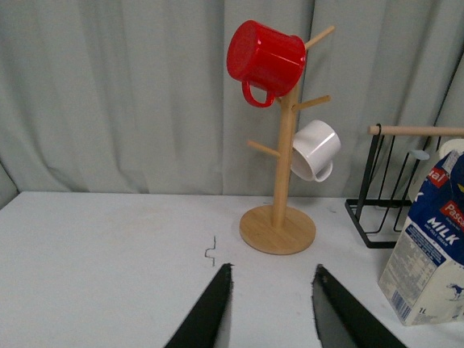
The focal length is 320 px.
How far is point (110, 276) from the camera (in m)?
0.454
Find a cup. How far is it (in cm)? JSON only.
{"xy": [316, 144], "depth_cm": 46.9}
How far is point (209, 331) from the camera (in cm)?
7.0
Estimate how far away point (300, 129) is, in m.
0.536
